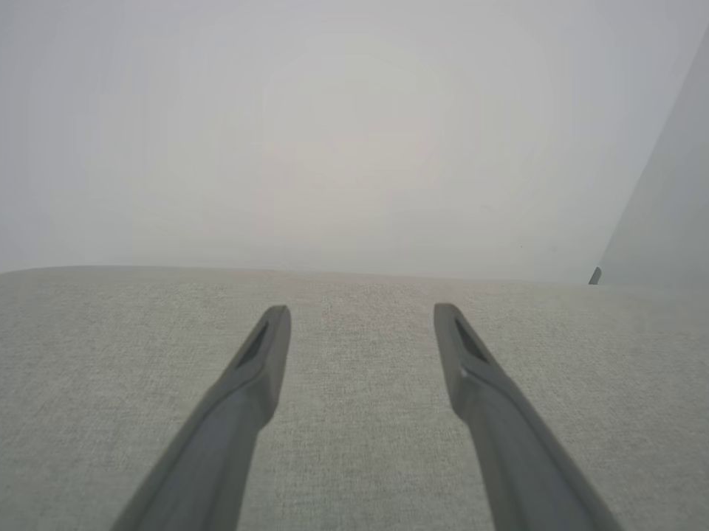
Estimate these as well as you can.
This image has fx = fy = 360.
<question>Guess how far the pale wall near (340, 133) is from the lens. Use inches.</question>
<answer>approximately 17.8 in</answer>
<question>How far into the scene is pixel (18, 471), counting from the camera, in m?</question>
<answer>approximately 0.162 m</answer>
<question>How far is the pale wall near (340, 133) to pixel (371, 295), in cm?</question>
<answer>approximately 25.8 cm</answer>
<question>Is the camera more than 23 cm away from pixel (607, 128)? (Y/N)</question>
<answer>Y</answer>
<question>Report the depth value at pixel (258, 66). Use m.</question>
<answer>approximately 0.401 m</answer>
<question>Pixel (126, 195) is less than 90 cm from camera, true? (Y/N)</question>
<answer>Y</answer>
